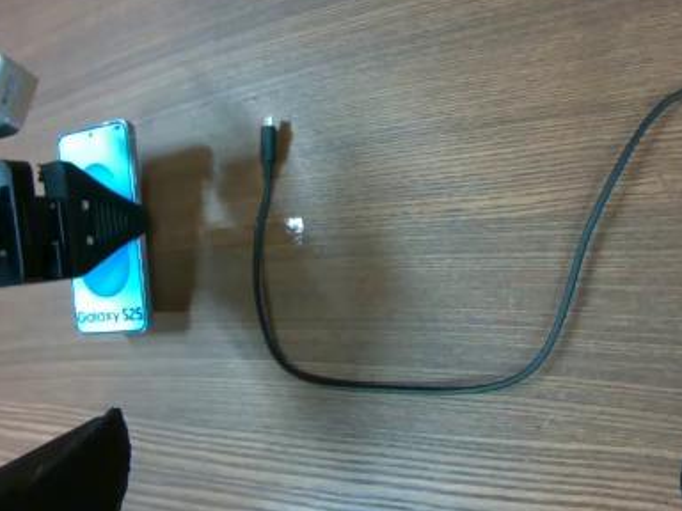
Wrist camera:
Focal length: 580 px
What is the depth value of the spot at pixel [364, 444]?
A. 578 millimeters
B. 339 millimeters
B
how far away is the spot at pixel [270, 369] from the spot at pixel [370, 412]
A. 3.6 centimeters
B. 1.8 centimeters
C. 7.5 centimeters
C
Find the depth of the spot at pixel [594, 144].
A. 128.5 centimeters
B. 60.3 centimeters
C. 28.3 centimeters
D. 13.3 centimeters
C
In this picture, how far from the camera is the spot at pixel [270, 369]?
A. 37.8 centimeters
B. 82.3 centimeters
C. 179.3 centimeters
A
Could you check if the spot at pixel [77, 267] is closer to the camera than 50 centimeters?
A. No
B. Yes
B
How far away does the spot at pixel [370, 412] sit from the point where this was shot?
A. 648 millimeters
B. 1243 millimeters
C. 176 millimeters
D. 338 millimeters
D
